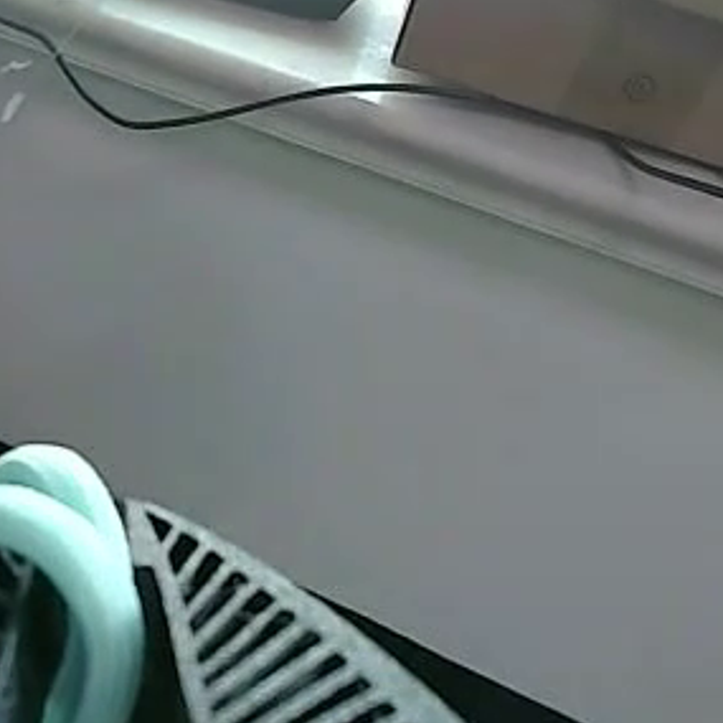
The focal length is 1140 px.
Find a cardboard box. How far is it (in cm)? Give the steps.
Position in the image: (549, 39)
Edge pixels: (665, 148), (698, 17)
Span in the image = √((698 − 665)² + (148 − 17)²) = 135 px
Actual span ≈ 4.6 cm
Distance = focal length × actual span / span in the image = 1140 × 4.6 / 135 = 38.8 cm
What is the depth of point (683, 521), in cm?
45.4
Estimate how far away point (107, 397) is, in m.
0.57
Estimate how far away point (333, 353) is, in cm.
49.1
